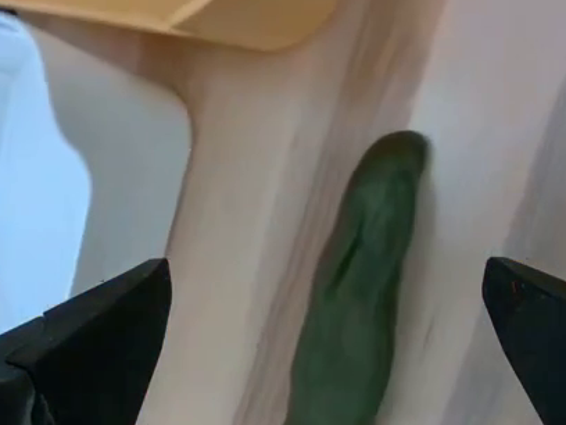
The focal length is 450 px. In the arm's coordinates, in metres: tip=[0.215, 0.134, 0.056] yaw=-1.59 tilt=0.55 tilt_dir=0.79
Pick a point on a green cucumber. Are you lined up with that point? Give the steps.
Green cucumber: at (358, 289)
Where the gripper would land: (366, 265)
Gap right in the image ≈ -0.002 m
Gap up in the image ≈ -0.008 m
Image right, in the arm's axes = (cos(yaw), sin(yaw)) = (cos(-1.59), sin(-1.59)) = (-0.019, -1.000)
Image up, in the arm's axes = (-sin(yaw), cos(yaw)) = (1.000, -0.019)
Move = gap right × image right + gap up × image up = -0.002 × (-0.019, -1.000) + (-0.008) × (1.000, -0.019) = (-0.008, 0.002) m
New position = tip + move = (0.215, 0.134) + (-0.008, 0.002) = (0.207, 0.136) m
Length of the move = √((-0.008)² + 0.002²) = 0.008 m
Lined up (within 0.02 m)? 0.008 < 0.02, so yes
